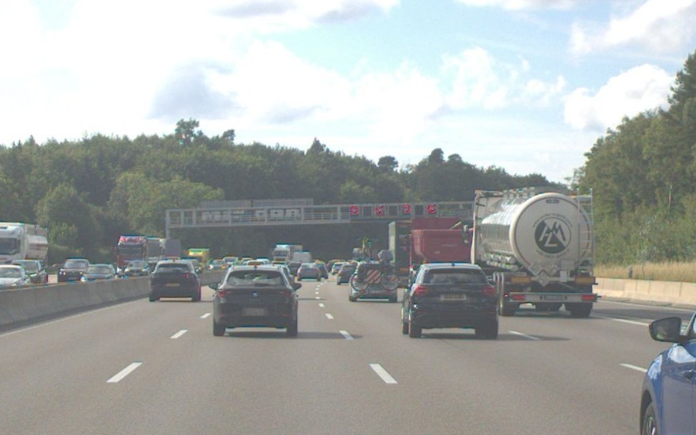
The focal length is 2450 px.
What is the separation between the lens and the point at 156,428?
71.6ft

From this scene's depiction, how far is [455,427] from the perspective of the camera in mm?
22034

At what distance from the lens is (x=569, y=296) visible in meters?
66.5

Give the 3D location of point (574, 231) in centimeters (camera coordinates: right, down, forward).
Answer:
(617, 39, 6681)

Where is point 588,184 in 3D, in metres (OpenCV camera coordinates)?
(6.61, -0.89, 67.42)

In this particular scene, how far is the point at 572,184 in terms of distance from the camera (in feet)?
221

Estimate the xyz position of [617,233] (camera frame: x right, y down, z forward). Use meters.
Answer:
(7.34, 0.44, 66.87)

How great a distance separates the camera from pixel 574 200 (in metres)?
66.9

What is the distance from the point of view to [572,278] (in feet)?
220

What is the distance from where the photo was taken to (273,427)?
21926mm

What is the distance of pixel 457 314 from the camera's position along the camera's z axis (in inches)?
1869

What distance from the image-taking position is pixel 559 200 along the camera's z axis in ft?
219
